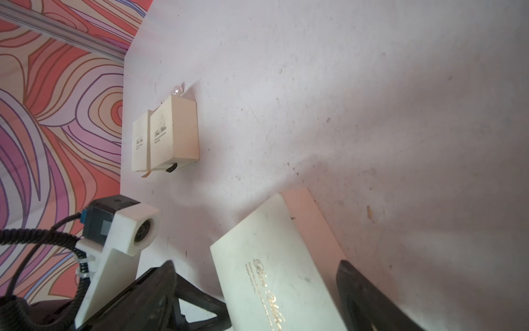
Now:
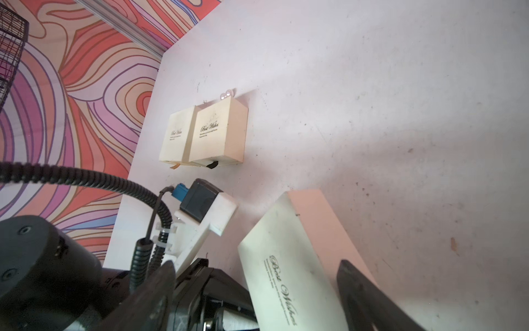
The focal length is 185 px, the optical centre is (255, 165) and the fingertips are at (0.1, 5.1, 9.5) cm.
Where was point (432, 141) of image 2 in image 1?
[345, 106]
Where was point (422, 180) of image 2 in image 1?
[340, 150]
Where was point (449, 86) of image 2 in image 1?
[356, 40]
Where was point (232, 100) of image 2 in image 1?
[174, 98]
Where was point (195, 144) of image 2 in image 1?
[152, 150]
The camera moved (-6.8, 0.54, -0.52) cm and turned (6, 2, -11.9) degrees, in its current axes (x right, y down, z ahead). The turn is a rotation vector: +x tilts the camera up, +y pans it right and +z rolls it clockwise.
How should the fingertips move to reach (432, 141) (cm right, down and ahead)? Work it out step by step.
Match in image 1: (345, 106)
Lens distortion: small
Corrected for the turn = (345, 106) rotated by (-6, -2, 11.9) degrees = (343, 146)
Shift in x = 343 - 432 = -89 px
Pixels from centre = 343 - 255 = 88 px
Depth = (focal length * move right - pixels from centre * move ahead) / shift = (185 * (-6.8) - 88 * (-0.52)) / (-89) = (-1258 - (-45.76)) / (-89) = -1212.24 / (-89) = 13.6 cm
Right of the camera ~ 13.0 cm
Down from the camera ~ -1.6 cm
From the fingertips = (right, down, depth) - fingertips = (13.0, -1.6, 13.6) - (0.1, 5.1, 9.5) = (12.9, -6.7, 4.1) cm
If I closed now, would that point be between the fingertips? no
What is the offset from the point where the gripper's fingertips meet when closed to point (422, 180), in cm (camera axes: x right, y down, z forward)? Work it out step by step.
Match in image 1: (340, 150)
Lens distortion: small
Corrected for the turn = (340, 150) rotated by (-6, -2, 11.9) degrees = (332, 186)
Shift in x = 332 - 422 = -90 px
Pixels from centre = 332 - 255 = 77 px
Depth = (focal length * move right - pixels from centre * move ahead) / shift = (185 * (-6.8) - 77 * (-0.52)) / (-90) = (-1258 - (-40.04)) / (-90) = -1217.96 / (-90) = 13.5 cm
Right of the camera = (x - centre x) * depth / focal length = (422 - 255) * 13.5 / 185 = 12.2 cm
Down from the camera = (y - centre y) * depth / focal length = (180 - 165) * 13.5 / 185 = 1.1 cm
From the fingertips = (right, down, depth) - fingertips = (12.2, 1.1, 13.5) - (0.1, 5.1, 9.5) = (12.1, -4.0, 4.0) cm
If I closed now, would that point be between the fingertips? no
